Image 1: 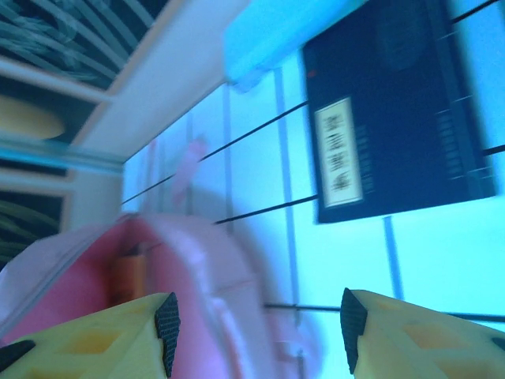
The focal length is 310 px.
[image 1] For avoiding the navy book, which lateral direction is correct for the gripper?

left

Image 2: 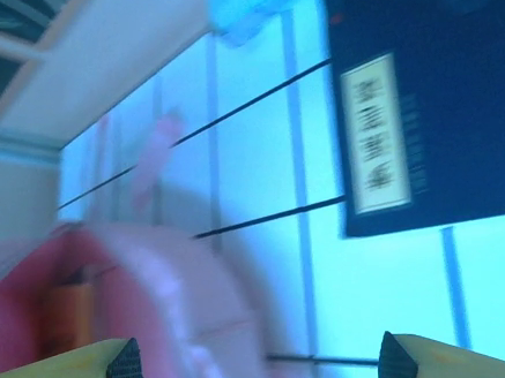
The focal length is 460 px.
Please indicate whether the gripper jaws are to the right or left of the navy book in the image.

left

